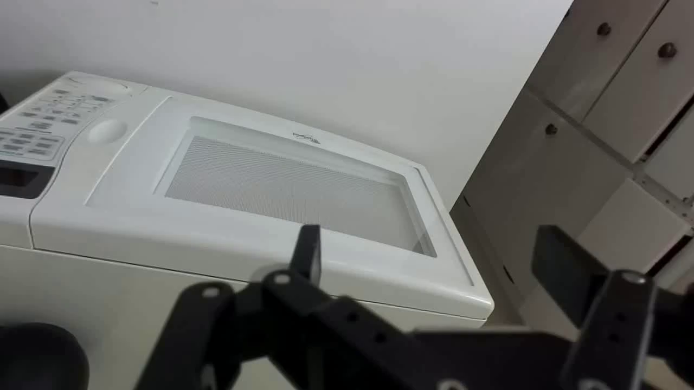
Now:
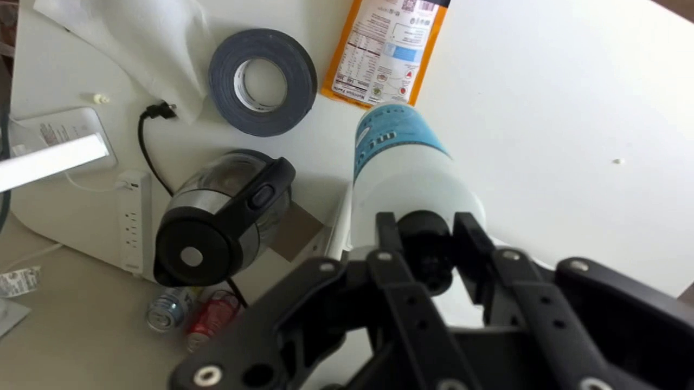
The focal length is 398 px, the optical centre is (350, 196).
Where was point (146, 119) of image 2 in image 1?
out of view
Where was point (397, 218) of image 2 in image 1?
moved
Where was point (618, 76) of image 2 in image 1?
out of view
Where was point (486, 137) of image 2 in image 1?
out of view
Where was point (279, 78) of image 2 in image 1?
out of view
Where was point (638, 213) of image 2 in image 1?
[422, 54]
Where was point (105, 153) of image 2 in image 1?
out of view
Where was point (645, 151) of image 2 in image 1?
out of view
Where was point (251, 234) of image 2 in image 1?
out of view
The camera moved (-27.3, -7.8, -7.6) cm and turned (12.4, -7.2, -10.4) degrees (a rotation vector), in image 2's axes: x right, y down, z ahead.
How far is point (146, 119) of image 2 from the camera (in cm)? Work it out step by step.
Match in image 1: out of view, so can't triangulate
Depth by eye ≈ 66.4 cm
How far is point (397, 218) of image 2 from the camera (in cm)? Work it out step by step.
Match in image 1: it moved, so can't triangulate
Depth by eye ≈ 17.2 cm
